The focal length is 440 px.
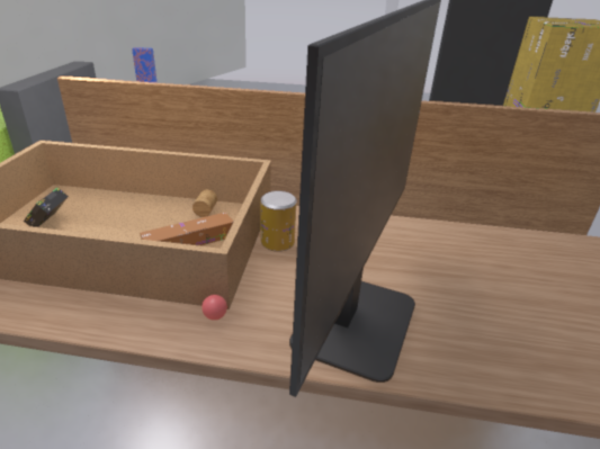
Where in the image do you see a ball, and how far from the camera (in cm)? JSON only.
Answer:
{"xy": [214, 307], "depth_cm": 72.9}

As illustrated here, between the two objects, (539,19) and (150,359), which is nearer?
(150,359)

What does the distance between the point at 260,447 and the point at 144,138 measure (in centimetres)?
97.8

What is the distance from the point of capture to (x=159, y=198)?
111.7 centimetres

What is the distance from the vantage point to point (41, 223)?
0.963m

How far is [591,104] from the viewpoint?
6.047 feet

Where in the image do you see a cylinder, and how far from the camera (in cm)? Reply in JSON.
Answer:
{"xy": [205, 203], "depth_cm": 102.4}

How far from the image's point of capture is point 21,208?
41.01 inches

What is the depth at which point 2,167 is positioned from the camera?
0.974 m

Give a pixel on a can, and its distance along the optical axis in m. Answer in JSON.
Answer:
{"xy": [278, 221], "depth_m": 0.900}

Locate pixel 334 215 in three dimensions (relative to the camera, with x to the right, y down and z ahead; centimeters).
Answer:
(3.4, -0.9, 43.4)

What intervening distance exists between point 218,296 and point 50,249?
0.314m

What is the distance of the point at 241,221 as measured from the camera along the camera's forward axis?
31.90 inches

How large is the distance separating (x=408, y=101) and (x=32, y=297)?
0.727m

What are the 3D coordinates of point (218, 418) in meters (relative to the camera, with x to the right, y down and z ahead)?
(-0.256, 0.612, 1.376)

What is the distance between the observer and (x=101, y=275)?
0.777m

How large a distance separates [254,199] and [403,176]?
0.297 m

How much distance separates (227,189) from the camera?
43.25 inches

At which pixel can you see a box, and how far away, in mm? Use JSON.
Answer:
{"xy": [193, 231], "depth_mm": 916}

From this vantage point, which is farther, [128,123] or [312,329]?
[128,123]
